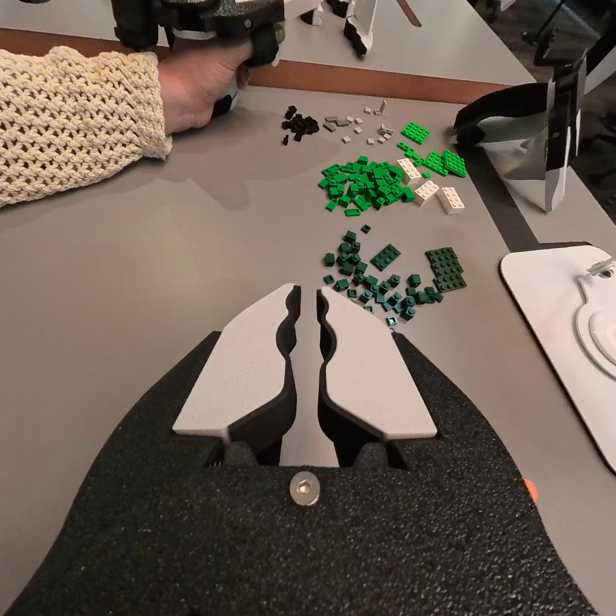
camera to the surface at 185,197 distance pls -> 0.257 m
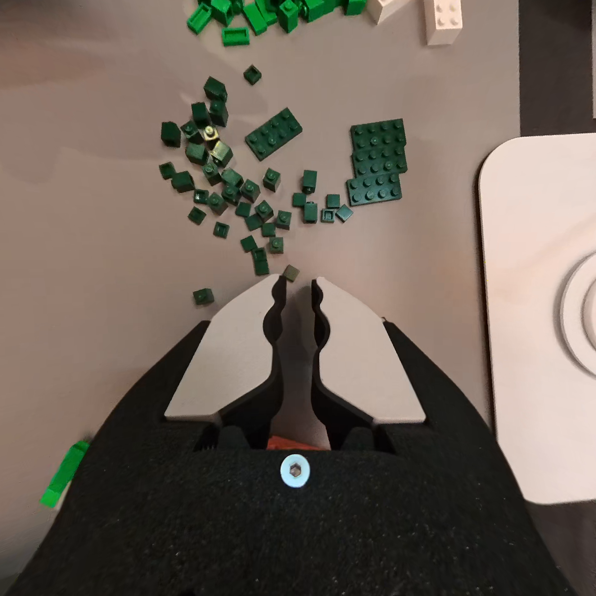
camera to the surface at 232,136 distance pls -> 0.153 m
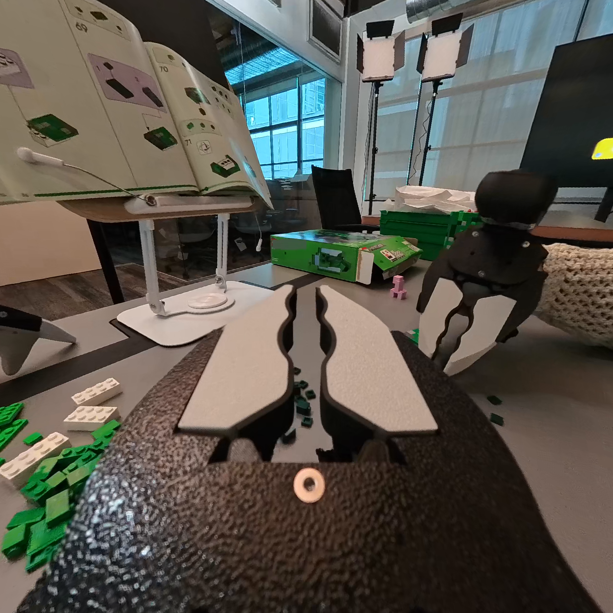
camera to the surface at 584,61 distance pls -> 1.875 m
